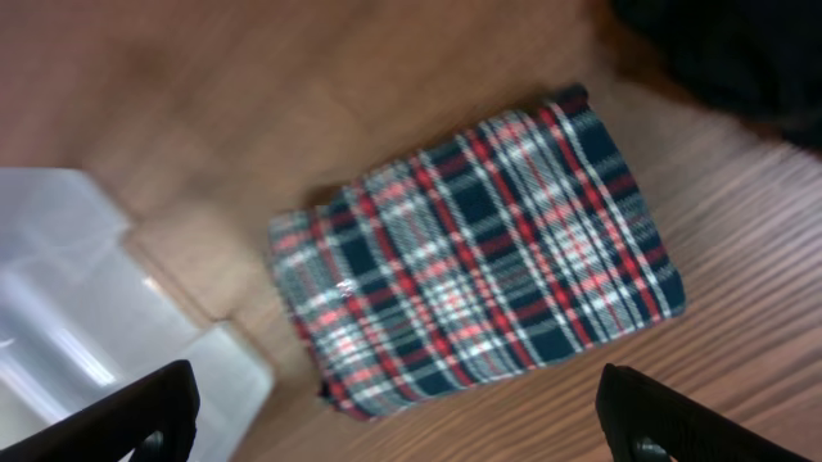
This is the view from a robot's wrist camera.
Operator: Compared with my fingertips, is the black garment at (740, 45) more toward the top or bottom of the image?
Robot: Top
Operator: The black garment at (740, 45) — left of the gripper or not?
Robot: No
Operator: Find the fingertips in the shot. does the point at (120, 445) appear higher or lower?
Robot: Lower
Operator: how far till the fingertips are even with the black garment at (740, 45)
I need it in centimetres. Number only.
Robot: 15.7
